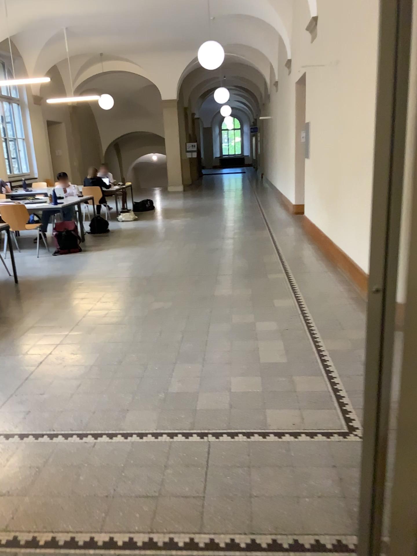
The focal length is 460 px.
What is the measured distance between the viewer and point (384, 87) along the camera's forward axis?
1043mm

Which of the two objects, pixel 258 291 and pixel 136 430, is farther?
pixel 258 291

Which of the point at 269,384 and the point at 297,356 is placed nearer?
the point at 269,384

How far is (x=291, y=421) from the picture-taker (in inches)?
100

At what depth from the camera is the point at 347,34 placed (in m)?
4.73

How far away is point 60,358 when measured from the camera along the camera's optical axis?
11.4 feet

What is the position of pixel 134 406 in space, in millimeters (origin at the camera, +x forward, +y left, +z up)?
(2771, 437, -804)

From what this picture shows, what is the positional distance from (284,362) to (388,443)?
2.12 m

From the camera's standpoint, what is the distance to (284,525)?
6.05 ft

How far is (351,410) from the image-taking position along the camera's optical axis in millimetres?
2596

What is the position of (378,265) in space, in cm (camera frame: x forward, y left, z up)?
(115, -42, 2)

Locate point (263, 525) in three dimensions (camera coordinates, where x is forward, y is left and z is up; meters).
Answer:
(1.85, -0.22, -1.01)

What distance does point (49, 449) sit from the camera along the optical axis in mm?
2391

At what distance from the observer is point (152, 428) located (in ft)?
8.34

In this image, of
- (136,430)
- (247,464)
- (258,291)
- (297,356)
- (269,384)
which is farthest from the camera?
(258,291)

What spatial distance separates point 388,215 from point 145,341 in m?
2.88

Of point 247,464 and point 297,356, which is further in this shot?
point 297,356

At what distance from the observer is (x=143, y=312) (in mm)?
4363

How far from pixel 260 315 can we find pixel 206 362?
1.04 m

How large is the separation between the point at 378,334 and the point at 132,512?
1.36 m

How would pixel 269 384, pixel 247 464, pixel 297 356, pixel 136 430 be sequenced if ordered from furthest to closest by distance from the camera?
pixel 297 356 → pixel 269 384 → pixel 136 430 → pixel 247 464

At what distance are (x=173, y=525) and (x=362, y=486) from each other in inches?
35.7

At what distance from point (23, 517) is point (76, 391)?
42.2 inches
